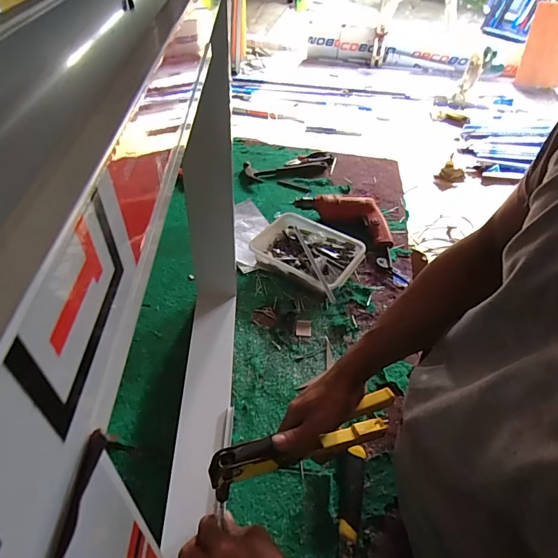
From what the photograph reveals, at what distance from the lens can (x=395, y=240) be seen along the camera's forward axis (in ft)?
3.29

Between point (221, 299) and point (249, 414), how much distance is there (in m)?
0.22

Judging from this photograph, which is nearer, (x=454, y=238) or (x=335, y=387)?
(x=335, y=387)

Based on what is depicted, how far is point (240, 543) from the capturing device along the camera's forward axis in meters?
0.47

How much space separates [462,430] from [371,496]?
0.36 m

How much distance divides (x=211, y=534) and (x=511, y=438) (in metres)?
0.37

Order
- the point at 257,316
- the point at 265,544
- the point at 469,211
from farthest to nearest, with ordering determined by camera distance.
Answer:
the point at 469,211 → the point at 257,316 → the point at 265,544

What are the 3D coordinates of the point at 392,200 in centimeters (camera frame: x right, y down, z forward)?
(31.7, -22.0, 114.0)

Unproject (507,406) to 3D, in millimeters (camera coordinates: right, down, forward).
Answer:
(142, 79, 258)

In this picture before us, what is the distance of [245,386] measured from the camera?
713mm

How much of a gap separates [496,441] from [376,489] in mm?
401

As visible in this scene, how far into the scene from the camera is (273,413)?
0.68m

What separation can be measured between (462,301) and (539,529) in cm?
27.3

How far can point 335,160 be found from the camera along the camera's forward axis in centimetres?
126.9

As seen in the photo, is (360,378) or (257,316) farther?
(257,316)

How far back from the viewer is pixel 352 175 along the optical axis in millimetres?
1229

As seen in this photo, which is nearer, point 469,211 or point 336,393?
point 336,393

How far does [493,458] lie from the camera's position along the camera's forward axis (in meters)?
0.26

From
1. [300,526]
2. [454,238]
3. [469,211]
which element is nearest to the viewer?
[300,526]

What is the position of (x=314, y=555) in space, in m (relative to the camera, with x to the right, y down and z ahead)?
(0.046, 0.359, 0.547)

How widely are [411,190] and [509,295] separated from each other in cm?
232.7

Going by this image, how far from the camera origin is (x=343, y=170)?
124.9 cm

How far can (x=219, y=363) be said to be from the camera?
2.497 feet
